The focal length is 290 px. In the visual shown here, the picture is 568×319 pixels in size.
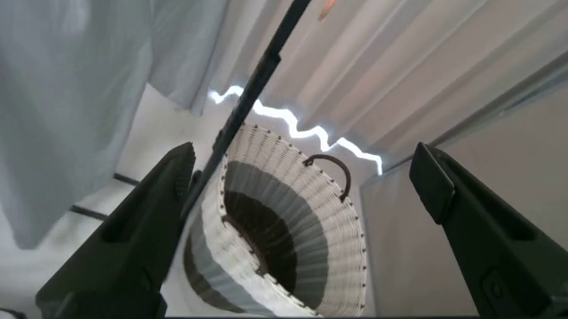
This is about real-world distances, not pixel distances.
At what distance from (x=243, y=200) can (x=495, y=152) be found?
2.986 feet

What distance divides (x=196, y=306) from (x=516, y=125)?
1.227 meters

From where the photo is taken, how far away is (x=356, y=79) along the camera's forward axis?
1267 mm

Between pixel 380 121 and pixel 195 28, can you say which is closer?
pixel 195 28

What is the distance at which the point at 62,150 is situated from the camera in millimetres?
533

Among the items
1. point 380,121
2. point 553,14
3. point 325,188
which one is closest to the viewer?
point 325,188

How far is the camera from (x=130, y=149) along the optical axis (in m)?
1.029

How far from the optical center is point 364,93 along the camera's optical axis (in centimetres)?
133.7

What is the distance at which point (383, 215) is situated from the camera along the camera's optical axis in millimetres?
1353

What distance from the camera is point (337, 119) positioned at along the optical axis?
150.7cm

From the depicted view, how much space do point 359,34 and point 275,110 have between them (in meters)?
0.564

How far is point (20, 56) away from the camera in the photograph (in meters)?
0.348

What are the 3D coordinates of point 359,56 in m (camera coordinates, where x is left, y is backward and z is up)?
(-0.304, -1.162, 0.415)

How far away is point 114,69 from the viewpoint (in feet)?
1.558

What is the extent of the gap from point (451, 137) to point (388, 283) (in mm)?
693

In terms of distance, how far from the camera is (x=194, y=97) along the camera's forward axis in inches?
26.46

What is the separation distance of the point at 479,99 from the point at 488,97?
0.110 feet

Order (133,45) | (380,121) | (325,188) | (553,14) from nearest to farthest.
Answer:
(133,45) < (325,188) < (553,14) < (380,121)

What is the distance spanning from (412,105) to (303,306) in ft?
3.632

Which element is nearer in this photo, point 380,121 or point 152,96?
point 152,96

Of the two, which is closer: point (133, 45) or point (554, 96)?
point (133, 45)

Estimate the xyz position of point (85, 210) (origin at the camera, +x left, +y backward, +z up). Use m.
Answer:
(0.598, -0.862, -0.153)

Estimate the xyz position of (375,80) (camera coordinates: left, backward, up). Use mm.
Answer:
(-401, -1263, 346)
